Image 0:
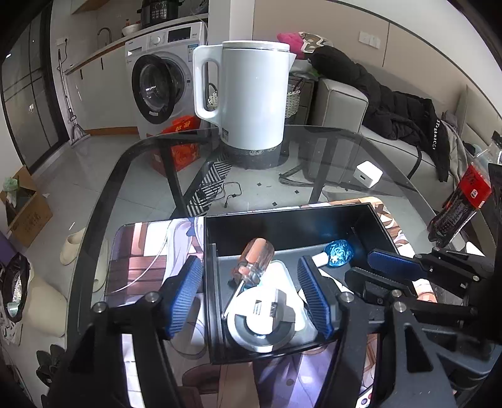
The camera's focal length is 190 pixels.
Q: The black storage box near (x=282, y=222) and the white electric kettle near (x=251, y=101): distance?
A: around 25.5 centimetres
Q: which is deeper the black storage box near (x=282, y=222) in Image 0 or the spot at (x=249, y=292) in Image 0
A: the black storage box near (x=282, y=222) in Image 0
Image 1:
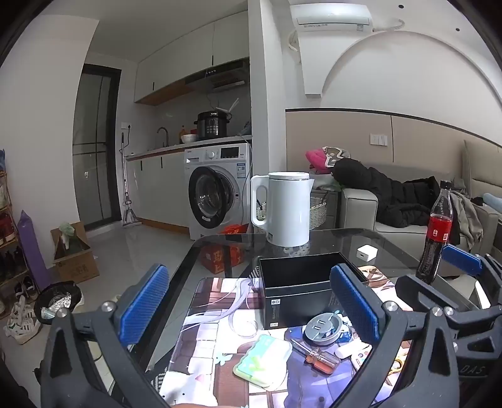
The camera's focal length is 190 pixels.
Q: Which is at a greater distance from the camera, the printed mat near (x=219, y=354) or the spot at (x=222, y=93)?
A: the spot at (x=222, y=93)
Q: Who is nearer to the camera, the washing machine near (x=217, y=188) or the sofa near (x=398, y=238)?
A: the sofa
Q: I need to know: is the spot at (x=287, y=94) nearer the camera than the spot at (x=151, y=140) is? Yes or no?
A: yes
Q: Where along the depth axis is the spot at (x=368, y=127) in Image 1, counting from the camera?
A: around 140.6 centimetres
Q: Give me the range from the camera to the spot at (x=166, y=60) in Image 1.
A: around 168.7 centimetres
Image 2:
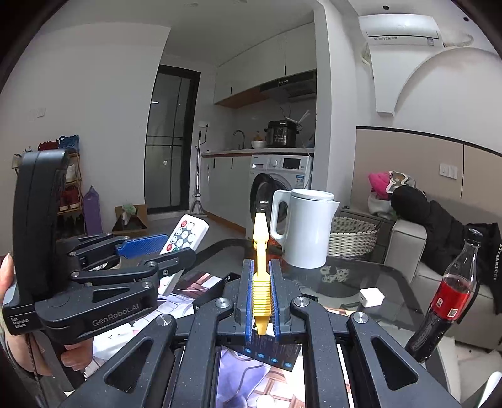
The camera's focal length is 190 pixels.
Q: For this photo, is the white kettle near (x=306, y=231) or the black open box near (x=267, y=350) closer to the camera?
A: the black open box
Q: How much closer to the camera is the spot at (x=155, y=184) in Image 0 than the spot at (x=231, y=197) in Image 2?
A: 187.9 centimetres
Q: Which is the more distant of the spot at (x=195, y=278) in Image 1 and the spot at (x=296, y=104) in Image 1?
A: the spot at (x=296, y=104) in Image 1
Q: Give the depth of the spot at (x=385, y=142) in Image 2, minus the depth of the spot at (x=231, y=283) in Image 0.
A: 112.5 centimetres
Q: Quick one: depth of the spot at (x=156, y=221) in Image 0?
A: around 24.8 centimetres
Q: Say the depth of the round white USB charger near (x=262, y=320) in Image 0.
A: around 13.1 centimetres
